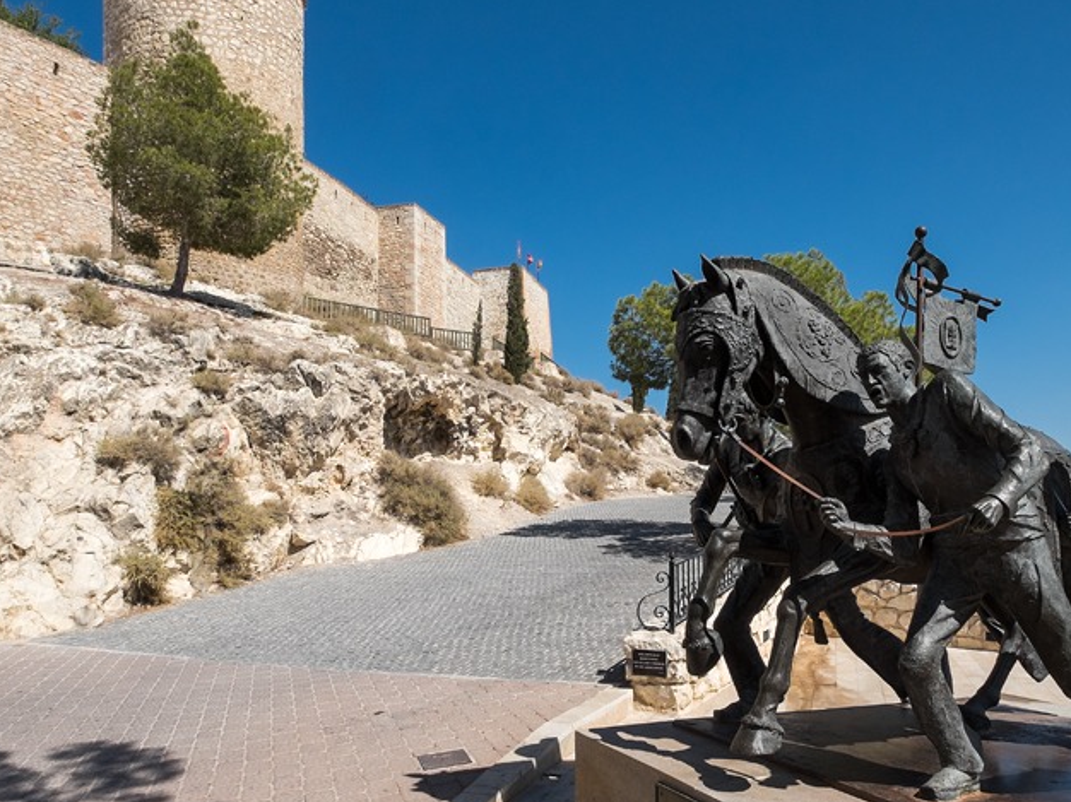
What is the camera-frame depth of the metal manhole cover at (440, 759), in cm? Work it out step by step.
Edge pixels: (418, 764), (470, 756)
Real span across the view ≈ 37.5 cm
Span in the image = √((470 - 418)² + (764 - 756)²) = 53 px
Focal length ≈ 760 px
Distance = focal length × real span / span in the image = 760 × 37.5 / 53 = 537.7 cm
